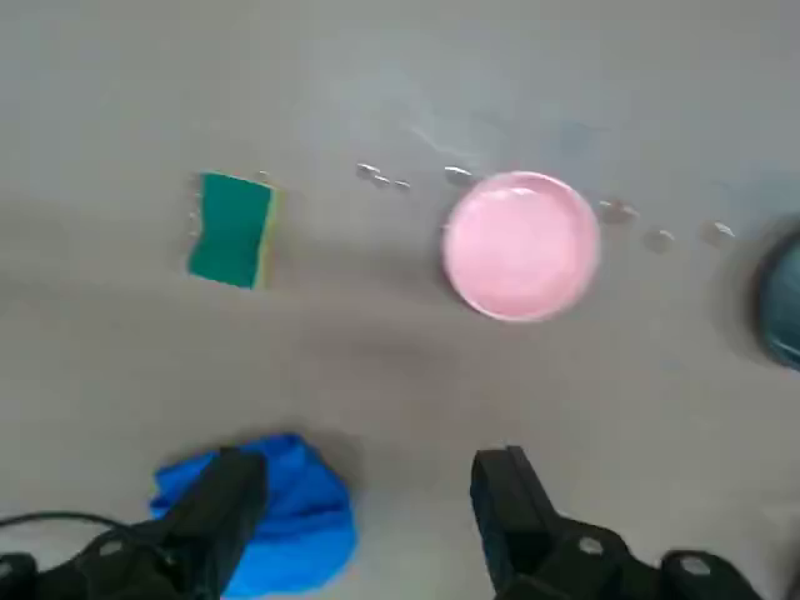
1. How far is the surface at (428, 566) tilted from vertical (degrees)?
90 deg
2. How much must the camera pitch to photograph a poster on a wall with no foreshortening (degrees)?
76 deg
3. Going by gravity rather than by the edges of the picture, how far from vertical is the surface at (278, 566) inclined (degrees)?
82 deg
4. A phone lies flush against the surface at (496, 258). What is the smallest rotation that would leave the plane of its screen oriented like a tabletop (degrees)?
7 deg
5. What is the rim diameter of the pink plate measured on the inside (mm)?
129 mm
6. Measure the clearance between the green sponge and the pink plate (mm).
164 mm
